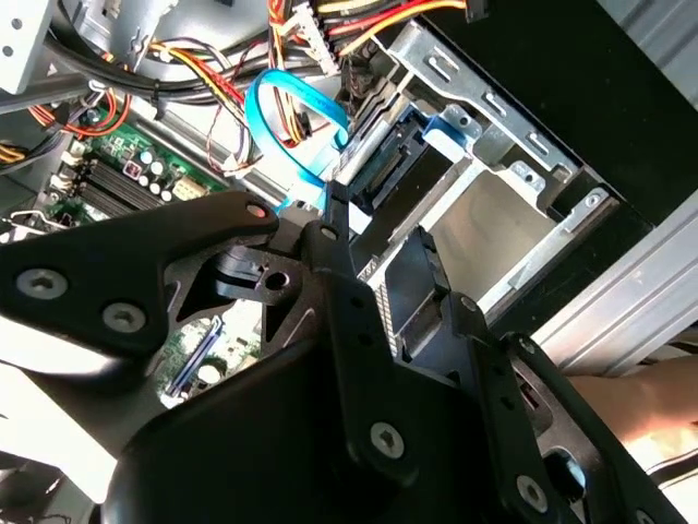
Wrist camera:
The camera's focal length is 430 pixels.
The scene depth at the surface at (31,149) is 0.309 meters.
The 3D distance between the surface at (325,498) and the surface at (404,214) comes to 0.138 meters.
The surface at (635,356) lies at roughly 0.425 meters from the camera.
Looking at the surface at (60,155) and the surface at (404,214), the camera sits closer to the surface at (404,214).
The distance from the camera to the surface at (325,498) comes out to 0.061 meters.
The real-world distance between the surface at (31,149) and the surface at (60,155) is approximately 0.020 meters.
The depth of the surface at (32,149) is 0.296 meters.
